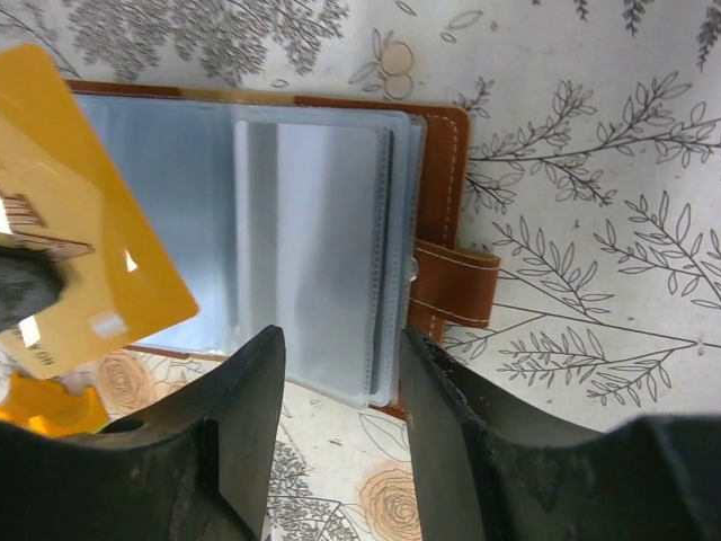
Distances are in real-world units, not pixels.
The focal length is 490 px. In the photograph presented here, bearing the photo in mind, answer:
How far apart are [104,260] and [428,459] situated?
0.329ft

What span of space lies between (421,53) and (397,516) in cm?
17.0

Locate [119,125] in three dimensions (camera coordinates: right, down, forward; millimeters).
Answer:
(-84, -51, 168)

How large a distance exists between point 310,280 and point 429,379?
0.077 m

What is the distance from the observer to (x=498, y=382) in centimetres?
16.3

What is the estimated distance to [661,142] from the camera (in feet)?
0.425

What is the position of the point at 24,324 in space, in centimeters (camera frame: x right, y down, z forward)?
(-9.5, 1.5, 13.3)

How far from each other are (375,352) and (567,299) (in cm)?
6.3

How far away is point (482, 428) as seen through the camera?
70 millimetres

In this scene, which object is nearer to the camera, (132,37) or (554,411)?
(554,411)

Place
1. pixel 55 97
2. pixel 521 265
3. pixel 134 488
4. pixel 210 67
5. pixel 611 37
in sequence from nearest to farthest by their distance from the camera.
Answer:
pixel 134 488 < pixel 55 97 < pixel 611 37 < pixel 521 265 < pixel 210 67

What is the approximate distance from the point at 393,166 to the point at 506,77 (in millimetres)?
40

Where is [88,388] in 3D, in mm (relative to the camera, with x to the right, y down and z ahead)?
(-140, 60, 243)

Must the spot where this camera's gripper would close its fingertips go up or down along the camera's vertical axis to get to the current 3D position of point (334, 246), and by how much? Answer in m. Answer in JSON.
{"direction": "up", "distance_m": 0.028}

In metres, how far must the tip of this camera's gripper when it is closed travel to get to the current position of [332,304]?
0.019

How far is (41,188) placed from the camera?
0.382 feet

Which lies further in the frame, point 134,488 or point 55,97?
point 55,97

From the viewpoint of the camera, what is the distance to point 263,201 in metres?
0.165

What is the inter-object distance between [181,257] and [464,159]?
4.17 inches

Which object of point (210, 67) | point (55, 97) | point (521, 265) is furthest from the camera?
point (210, 67)

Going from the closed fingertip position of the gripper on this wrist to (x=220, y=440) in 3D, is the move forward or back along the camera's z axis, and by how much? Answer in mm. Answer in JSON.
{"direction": "back", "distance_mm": 78}

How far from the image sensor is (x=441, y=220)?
154 mm

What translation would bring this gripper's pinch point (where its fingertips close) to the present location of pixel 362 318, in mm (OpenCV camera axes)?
(6, -4, 14)

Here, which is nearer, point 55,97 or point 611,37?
point 55,97

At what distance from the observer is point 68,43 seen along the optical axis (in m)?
0.191

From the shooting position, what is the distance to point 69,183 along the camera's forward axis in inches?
4.65

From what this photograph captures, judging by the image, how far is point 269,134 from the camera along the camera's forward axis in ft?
0.515
